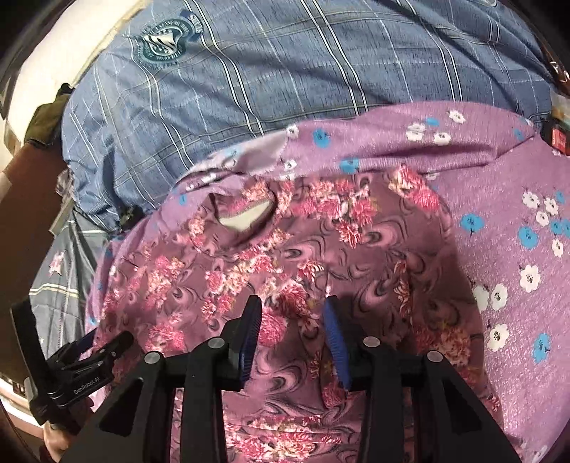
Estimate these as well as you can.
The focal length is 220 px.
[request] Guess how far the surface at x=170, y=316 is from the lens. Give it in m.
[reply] About 0.180 metres.
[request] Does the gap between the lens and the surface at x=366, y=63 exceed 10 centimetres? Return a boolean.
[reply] True
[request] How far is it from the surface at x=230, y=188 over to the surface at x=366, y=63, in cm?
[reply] roughly 25.0 centimetres
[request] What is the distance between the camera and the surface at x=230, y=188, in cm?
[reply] That's 28.1 centimetres.
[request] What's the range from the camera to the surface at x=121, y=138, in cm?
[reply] 30.4 centimetres.
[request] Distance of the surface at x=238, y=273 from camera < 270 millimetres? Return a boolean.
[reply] True
